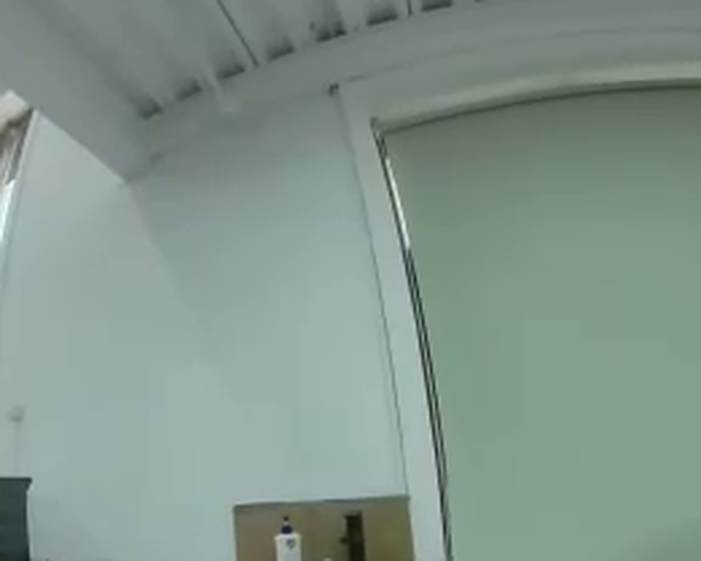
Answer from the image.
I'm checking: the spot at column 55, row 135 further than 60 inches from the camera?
Yes

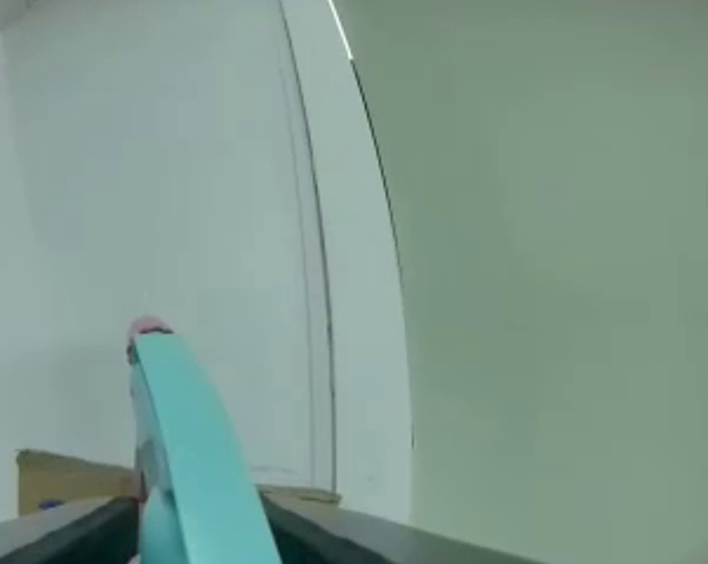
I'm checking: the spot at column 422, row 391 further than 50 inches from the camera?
No

